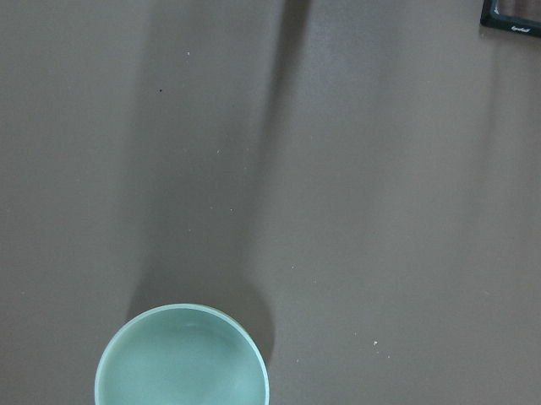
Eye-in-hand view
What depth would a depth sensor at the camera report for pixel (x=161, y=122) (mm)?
368 mm
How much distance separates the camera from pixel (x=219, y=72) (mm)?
369 mm
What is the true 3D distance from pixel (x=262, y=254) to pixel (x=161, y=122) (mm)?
156 mm
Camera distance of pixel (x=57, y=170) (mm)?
366 mm
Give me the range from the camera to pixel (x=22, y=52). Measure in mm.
371 mm
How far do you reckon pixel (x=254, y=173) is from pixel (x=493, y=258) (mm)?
234 mm
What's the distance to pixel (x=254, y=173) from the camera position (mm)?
365 mm
